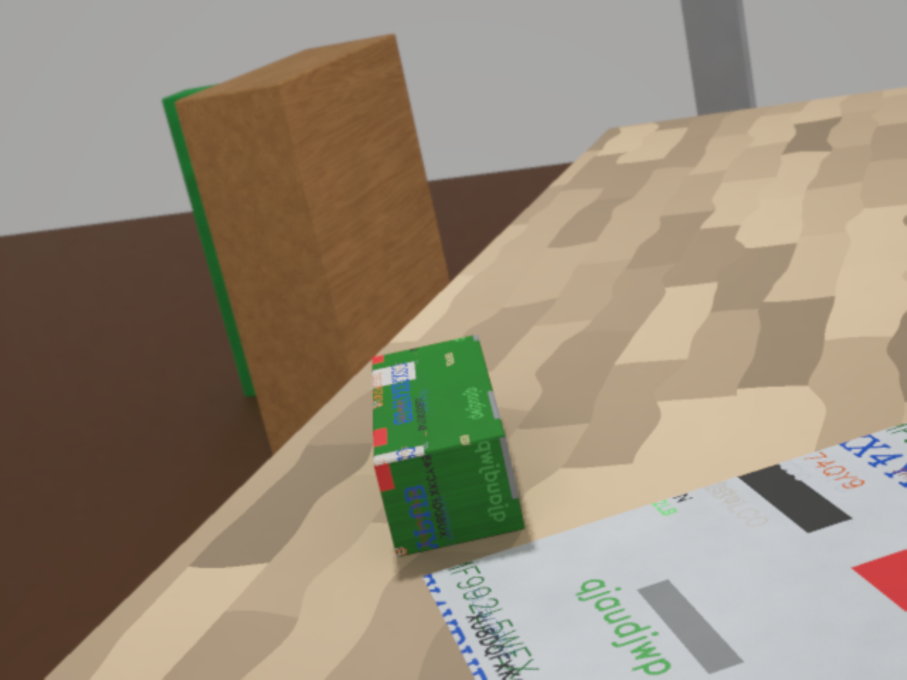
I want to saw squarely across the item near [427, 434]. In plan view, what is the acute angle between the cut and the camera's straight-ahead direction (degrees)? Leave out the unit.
86

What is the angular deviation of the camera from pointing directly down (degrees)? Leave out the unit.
71

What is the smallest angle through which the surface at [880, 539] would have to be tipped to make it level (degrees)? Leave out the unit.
0

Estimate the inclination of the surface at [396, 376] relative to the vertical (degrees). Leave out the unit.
90

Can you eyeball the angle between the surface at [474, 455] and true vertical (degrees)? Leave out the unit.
0

